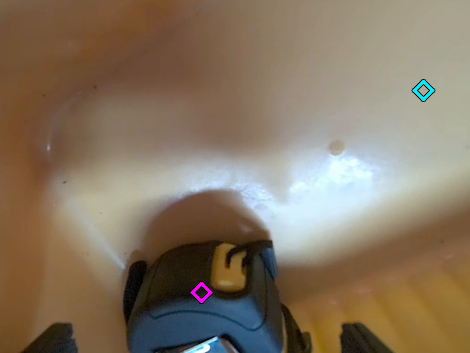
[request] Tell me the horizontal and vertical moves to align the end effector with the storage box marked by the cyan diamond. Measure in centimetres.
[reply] 7.8 cm right, then 6.2 cm up
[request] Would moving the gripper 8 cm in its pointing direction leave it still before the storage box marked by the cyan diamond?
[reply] no
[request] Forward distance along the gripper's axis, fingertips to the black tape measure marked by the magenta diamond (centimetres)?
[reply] approx. 1.5 cm
